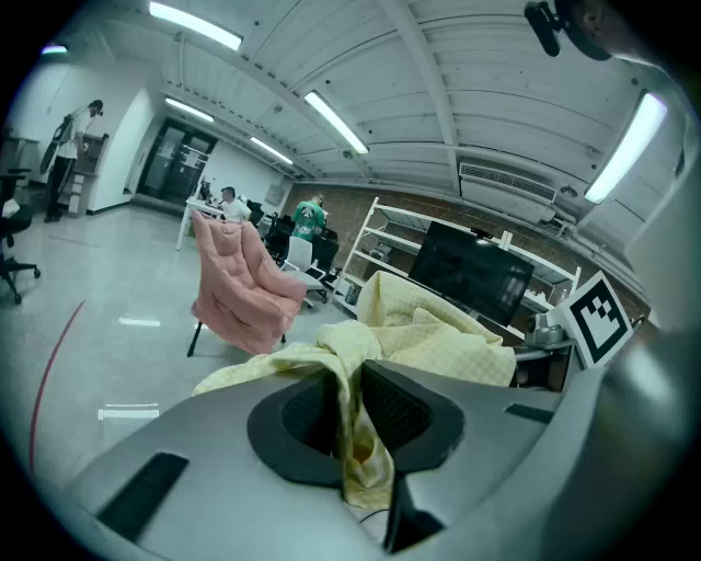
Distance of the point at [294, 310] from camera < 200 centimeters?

yes

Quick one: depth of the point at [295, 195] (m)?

5.259 meters

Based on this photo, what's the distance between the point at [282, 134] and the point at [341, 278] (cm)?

365.0 centimeters

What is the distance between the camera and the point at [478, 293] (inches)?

57.3 inches

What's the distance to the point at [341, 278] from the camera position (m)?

2.778 meters

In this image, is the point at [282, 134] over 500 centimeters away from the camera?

no

